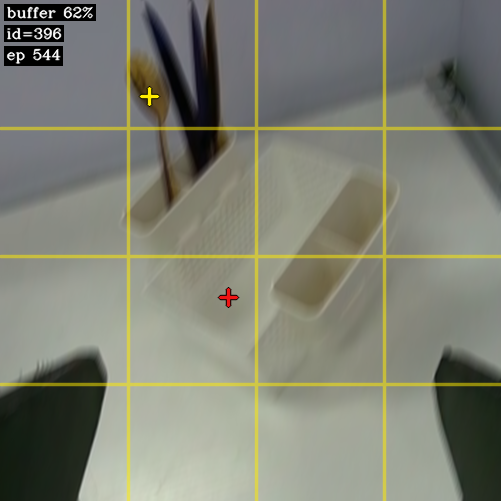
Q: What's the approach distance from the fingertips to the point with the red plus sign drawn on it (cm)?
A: 28.5 centimetres
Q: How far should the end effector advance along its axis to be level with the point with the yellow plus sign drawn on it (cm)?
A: 35.0 centimetres
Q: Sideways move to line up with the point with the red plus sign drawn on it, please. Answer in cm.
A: 4.0 centimetres to the left
